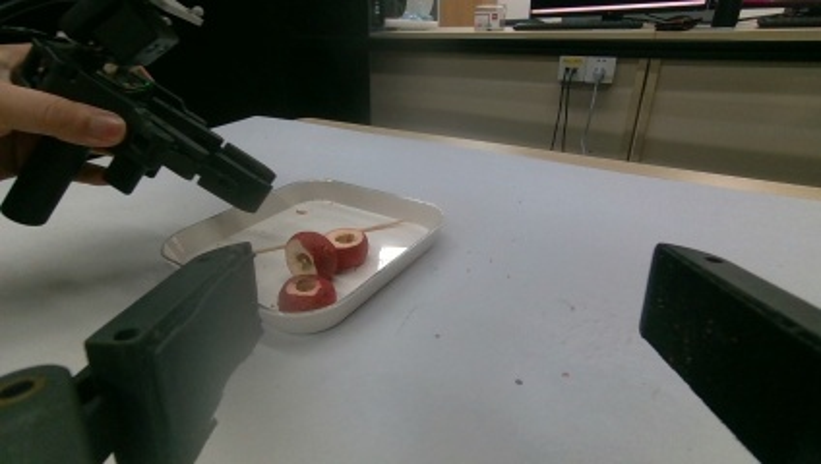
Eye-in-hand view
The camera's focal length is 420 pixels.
**Need depth of the red apple slice at (306, 292) from the camera. I need it in mm. Number only.**
214

**Can you estimate how wide the red apple slice at (306, 292) actually is? I need it in mm. Number only.**
28

**What is the depth value of the tray at (312, 205)? I need it in mm. Number only.**
356

